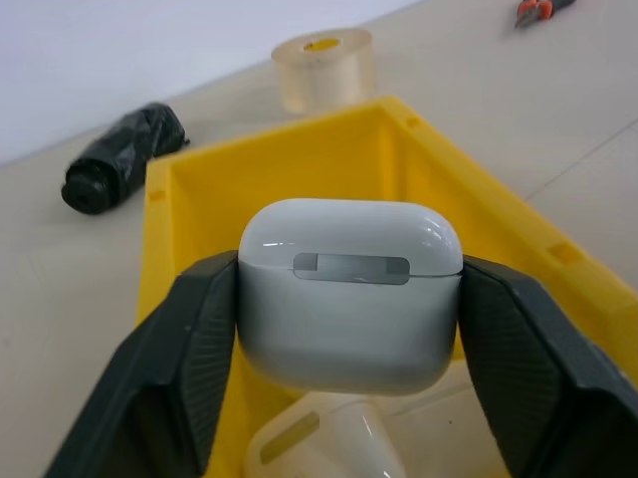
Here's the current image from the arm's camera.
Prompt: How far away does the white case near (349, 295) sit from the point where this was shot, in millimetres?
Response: 86mm

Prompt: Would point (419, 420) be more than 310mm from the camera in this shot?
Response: No

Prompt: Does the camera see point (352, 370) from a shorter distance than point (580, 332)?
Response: No

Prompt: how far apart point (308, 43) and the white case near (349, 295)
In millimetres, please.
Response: 378mm

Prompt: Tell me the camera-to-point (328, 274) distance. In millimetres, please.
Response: 87mm

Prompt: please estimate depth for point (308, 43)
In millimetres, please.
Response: 400mm

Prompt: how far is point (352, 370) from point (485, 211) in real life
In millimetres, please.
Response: 71mm

